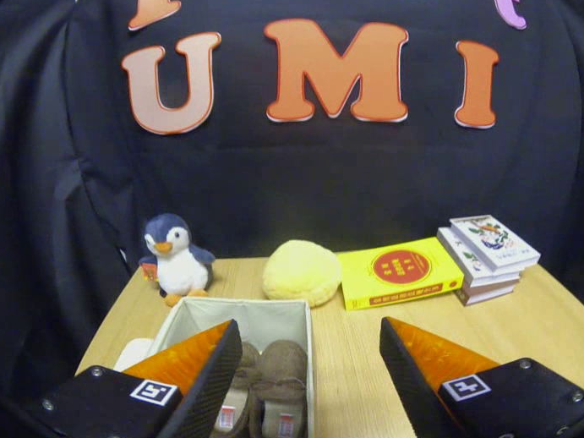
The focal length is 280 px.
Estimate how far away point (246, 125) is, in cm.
67.1
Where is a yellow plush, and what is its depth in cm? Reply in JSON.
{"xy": [300, 277], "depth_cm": 51.5}
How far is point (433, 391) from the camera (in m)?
0.071
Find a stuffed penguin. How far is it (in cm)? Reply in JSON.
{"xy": [180, 258], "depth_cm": 54.8}
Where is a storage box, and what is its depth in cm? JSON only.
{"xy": [274, 320], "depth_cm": 38.6}
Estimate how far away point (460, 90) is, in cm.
63.8
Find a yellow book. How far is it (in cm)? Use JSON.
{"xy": [406, 271], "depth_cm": 58.4}
